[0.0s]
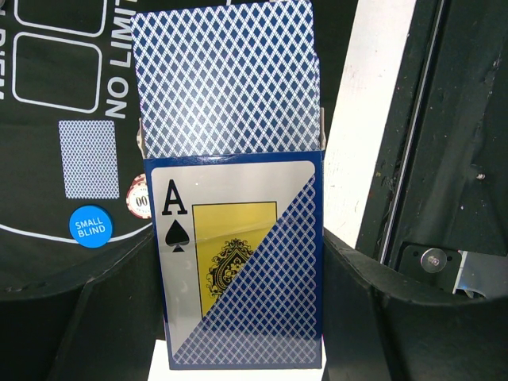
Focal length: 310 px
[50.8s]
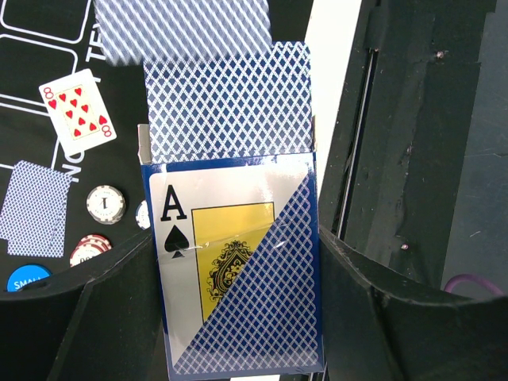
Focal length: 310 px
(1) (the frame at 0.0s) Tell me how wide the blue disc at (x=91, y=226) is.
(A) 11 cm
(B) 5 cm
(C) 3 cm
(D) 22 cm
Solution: B
